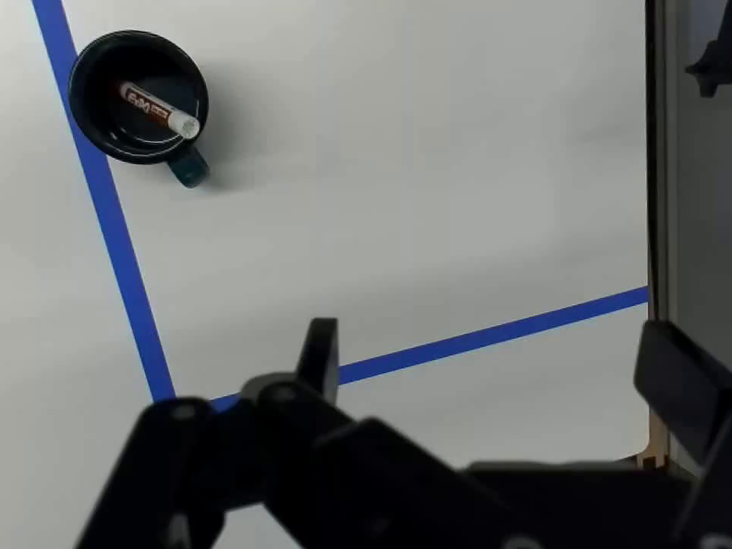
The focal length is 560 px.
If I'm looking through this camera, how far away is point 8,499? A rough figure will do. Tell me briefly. In camera coordinates, point 8,499 has a depth of 61 centimeters.
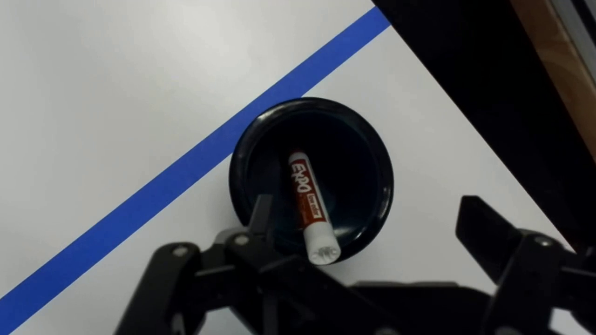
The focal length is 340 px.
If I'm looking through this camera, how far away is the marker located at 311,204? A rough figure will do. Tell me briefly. In camera coordinates, the marker located at 311,204 has a depth of 21 centimeters.
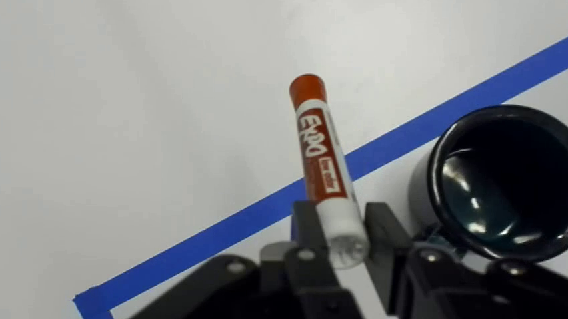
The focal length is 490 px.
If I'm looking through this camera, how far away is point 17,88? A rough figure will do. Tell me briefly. In camera coordinates, point 17,88 has a depth of 47 centimeters.
